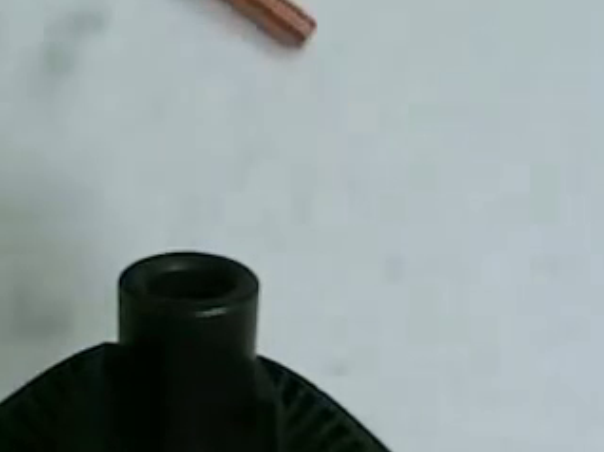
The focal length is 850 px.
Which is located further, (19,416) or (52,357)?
(52,357)

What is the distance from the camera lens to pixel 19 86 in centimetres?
20.5

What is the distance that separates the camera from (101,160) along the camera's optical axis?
0.20m

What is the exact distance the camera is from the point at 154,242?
0.20 metres

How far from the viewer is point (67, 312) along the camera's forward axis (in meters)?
0.19

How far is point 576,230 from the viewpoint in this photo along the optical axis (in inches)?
8.51

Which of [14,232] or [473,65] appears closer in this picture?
[14,232]

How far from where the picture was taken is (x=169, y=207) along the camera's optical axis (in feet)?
0.66

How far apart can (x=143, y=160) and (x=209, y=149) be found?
1.6 cm

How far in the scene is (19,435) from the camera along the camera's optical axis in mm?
109

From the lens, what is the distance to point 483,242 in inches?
8.31

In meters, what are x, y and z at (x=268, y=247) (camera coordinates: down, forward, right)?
(0.005, 0.202, -0.008)

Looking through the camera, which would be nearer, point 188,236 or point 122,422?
point 122,422

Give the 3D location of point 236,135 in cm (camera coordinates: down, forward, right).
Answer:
(-2.2, 21.0, -1.6)

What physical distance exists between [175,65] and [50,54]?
3.1 cm

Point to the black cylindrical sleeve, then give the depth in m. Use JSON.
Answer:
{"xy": [187, 378], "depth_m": 0.122}

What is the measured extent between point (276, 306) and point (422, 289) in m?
0.04

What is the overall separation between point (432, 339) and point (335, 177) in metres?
0.04
